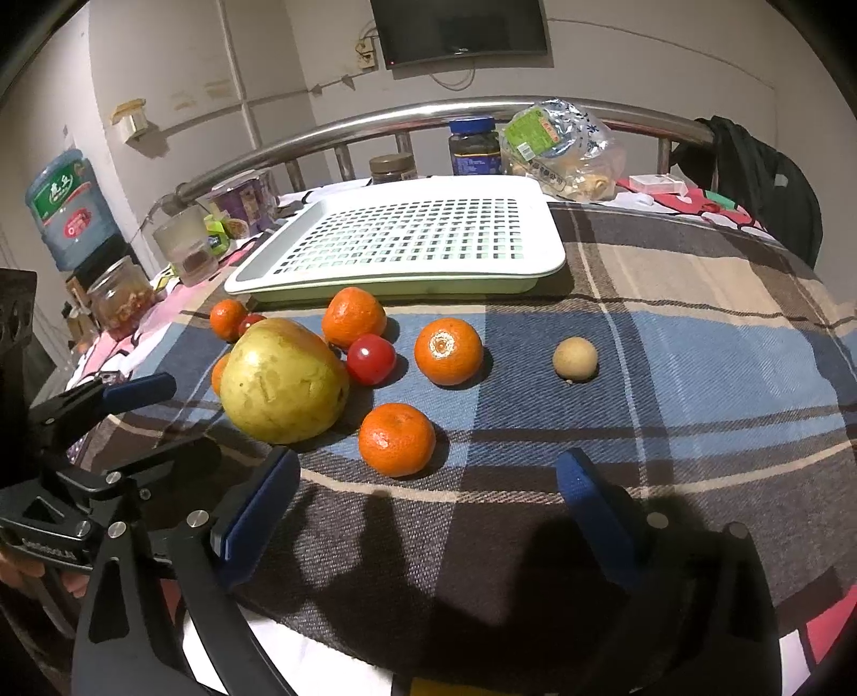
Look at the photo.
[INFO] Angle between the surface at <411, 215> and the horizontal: 1°
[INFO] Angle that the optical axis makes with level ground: 43°
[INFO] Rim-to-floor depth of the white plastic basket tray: 3 cm
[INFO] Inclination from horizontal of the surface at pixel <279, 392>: 59°
